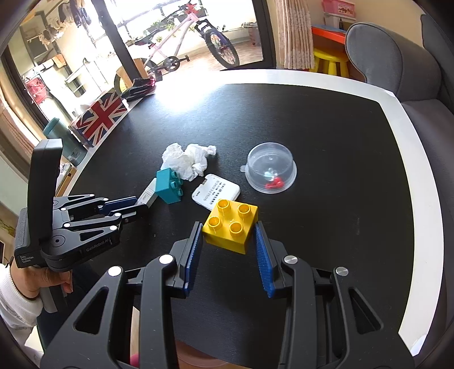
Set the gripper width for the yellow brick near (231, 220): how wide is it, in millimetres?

31 millimetres wide.

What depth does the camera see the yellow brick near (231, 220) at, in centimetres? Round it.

I'd estimate 12 centimetres.

